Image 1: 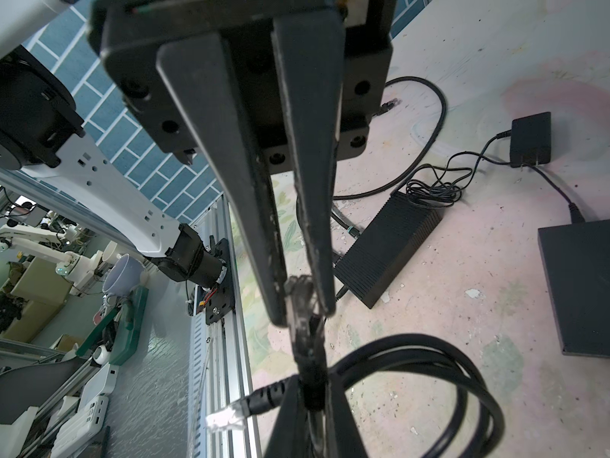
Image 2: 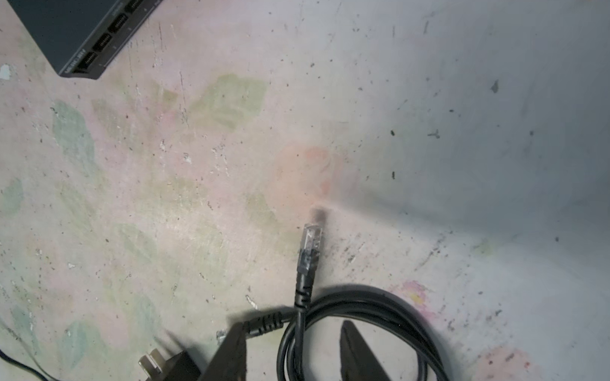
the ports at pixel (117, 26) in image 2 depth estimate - 0.131 meters.
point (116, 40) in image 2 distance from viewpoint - 0.140 meters.
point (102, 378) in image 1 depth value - 0.613 meters.
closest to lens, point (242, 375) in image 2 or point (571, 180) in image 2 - Point (242, 375) in image 2.
